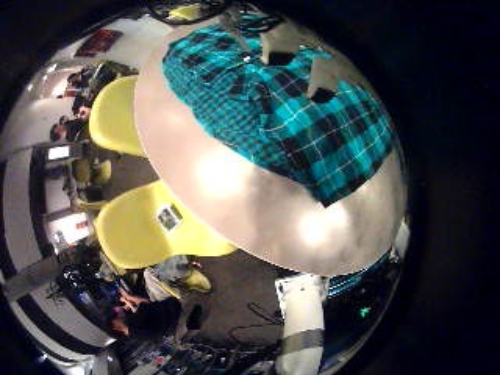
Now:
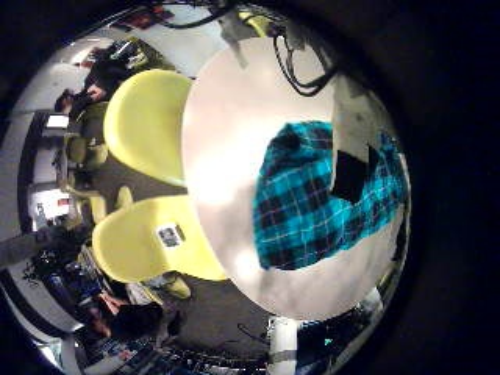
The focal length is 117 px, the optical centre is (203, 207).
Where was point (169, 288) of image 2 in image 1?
[189, 283]
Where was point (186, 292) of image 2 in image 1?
[206, 285]
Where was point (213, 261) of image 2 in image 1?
[212, 233]
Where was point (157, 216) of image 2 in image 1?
[153, 201]
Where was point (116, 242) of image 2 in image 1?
[117, 229]
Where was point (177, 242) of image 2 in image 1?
[175, 222]
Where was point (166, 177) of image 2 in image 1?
[141, 151]
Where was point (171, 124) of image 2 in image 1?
hidden
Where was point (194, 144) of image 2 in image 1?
[141, 108]
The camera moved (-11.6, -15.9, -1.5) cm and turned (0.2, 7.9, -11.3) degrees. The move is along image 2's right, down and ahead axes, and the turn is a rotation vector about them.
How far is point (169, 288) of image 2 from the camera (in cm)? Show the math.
Match in image 1: (189, 283)
Lens distortion: too large to triangulate
Depth by eye: about 132.3 cm
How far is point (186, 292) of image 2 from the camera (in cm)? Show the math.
Match in image 1: (206, 285)
Lens distortion: too large to triangulate
Depth by eye: about 129.5 cm
